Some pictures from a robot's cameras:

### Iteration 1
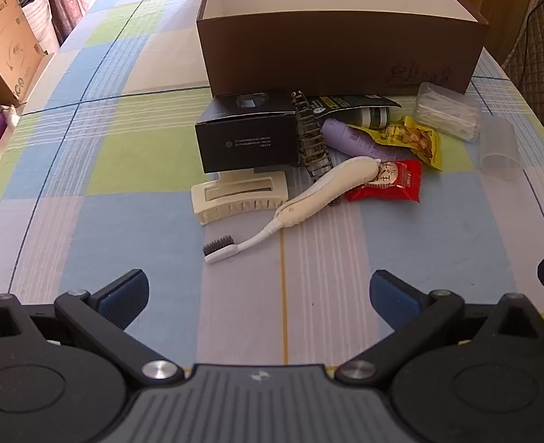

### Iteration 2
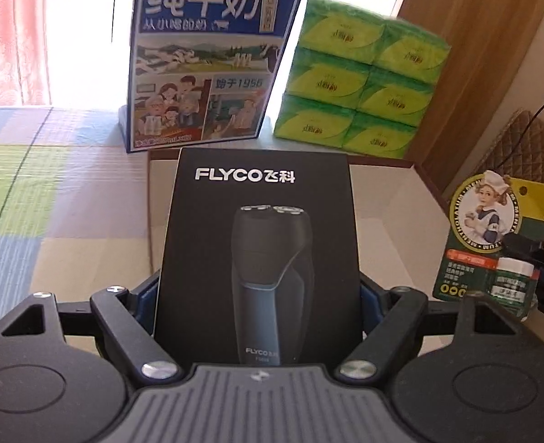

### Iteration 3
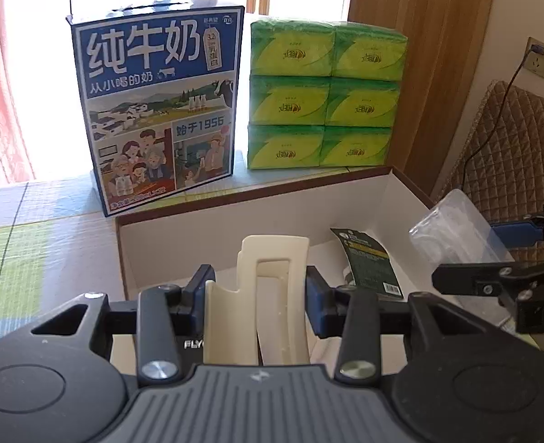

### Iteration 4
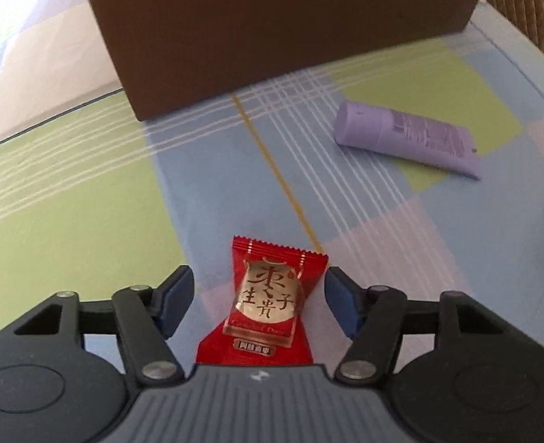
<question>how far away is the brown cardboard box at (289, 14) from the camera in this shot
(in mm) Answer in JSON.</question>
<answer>{"estimate_mm": 191}</answer>
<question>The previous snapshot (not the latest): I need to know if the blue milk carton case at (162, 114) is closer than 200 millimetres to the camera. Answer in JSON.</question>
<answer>{"estimate": false}</answer>
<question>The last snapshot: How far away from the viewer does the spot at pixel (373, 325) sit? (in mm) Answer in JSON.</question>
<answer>{"estimate_mm": 80}</answer>
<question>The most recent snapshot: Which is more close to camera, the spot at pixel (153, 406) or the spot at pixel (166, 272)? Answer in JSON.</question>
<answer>{"estimate": "spot at pixel (153, 406)"}</answer>
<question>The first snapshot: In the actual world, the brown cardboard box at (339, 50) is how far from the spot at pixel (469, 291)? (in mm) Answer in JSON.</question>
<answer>{"estimate_mm": 282}</answer>
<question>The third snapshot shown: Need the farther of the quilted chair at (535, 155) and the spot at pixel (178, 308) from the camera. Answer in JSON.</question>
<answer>{"estimate": "quilted chair at (535, 155)"}</answer>
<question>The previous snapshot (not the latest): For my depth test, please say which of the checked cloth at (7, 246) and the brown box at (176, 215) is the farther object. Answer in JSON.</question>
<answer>{"estimate": "checked cloth"}</answer>
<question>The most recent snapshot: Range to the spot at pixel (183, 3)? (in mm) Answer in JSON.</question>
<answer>{"estimate_mm": 152}</answer>
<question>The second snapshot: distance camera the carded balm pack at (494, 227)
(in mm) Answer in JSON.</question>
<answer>{"estimate_mm": 256}</answer>
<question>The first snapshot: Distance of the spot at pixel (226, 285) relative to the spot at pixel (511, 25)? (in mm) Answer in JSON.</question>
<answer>{"estimate_mm": 1128}</answer>
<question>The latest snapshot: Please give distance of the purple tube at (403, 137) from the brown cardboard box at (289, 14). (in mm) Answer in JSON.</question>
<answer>{"estimate_mm": 110}</answer>
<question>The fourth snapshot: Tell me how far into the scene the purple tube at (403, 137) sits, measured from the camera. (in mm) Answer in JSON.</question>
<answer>{"estimate_mm": 201}</answer>
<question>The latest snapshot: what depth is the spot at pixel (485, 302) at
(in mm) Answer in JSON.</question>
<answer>{"estimate_mm": 189}</answer>
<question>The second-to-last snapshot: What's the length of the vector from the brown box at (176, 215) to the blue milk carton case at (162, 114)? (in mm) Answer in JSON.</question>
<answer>{"estimate_mm": 165}</answer>
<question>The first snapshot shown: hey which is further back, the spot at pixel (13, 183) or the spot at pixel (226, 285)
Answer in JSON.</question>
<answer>{"estimate": "spot at pixel (13, 183)"}</answer>
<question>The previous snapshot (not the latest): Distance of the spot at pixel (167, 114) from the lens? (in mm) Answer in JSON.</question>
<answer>{"estimate_mm": 420}</answer>
